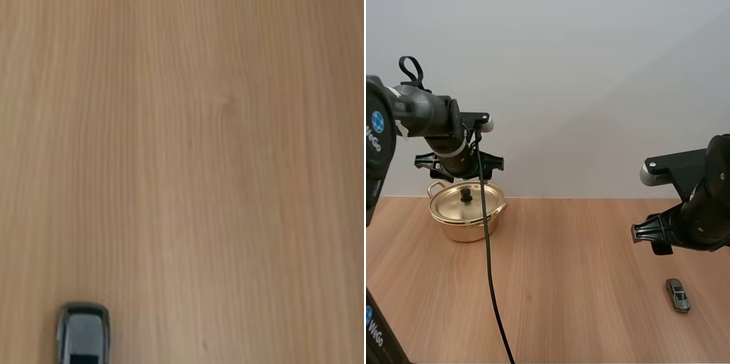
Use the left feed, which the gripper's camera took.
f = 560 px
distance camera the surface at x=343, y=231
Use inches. Around 14.0 in.
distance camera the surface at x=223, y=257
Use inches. Around 12.7 in.
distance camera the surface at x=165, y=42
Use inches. Around 14.4 in.
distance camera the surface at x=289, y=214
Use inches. Around 13.7 in.
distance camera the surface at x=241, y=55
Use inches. Around 15.0 in.
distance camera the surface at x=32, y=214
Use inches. Around 11.5 in.
